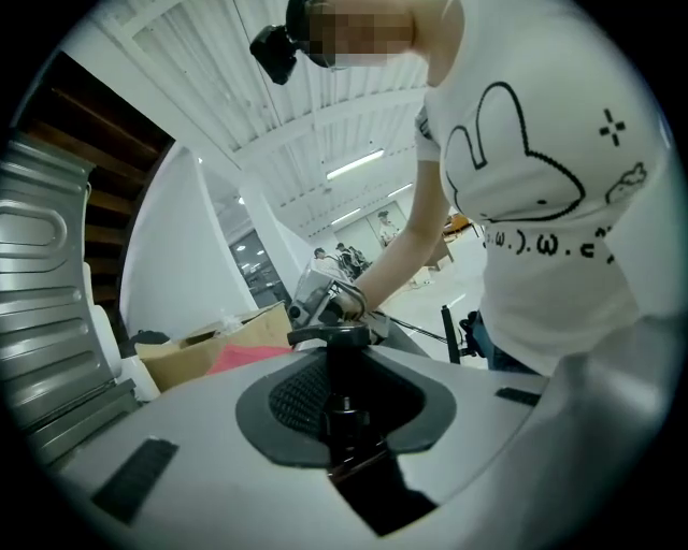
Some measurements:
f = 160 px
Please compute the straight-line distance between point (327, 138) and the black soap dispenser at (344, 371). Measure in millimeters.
2834 mm
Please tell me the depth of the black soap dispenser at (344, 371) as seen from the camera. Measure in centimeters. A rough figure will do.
9 cm
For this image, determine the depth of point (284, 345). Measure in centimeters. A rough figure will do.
70 cm
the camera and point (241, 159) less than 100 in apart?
yes
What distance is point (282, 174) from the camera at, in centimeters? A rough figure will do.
238 cm
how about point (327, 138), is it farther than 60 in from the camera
yes
